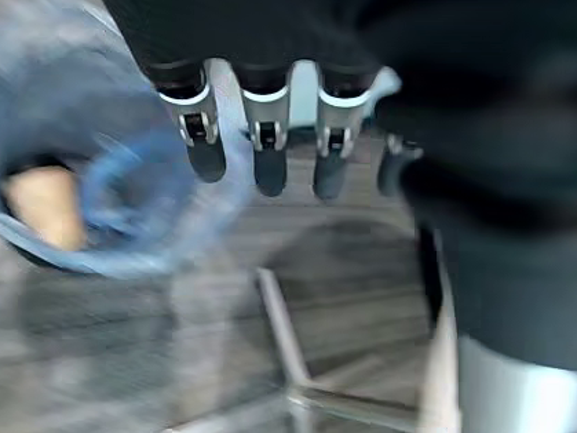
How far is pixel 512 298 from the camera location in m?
0.059

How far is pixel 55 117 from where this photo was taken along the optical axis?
562mm

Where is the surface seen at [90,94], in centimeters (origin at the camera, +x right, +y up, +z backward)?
(-23.0, 14.1, -55.1)

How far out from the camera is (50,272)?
1.931ft

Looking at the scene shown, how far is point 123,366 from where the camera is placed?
1.986 ft

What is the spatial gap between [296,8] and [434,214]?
41 mm

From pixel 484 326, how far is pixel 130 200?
616mm

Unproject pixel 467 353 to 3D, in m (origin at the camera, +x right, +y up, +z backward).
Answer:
(0.030, -0.023, -0.069)

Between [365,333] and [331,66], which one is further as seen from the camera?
[365,333]

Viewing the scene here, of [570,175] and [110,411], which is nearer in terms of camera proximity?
[570,175]

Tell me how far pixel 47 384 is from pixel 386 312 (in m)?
0.578

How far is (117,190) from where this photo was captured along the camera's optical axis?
62.0cm

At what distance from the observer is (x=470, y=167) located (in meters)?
0.060

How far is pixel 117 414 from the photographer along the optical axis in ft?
1.939

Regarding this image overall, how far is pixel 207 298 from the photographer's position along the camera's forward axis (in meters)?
0.675

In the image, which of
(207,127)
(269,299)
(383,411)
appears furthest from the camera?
(269,299)

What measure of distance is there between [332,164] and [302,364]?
0.594 meters

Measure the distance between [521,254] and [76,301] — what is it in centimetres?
63.1

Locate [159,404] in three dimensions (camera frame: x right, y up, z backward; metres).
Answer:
(-0.183, -0.268, -0.616)

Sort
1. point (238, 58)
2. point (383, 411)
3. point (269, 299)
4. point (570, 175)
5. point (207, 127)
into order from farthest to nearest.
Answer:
point (269, 299) > point (383, 411) > point (207, 127) > point (238, 58) > point (570, 175)

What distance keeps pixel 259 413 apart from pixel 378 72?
672 millimetres

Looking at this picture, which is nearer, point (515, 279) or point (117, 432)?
point (515, 279)

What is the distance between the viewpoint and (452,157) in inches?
2.43
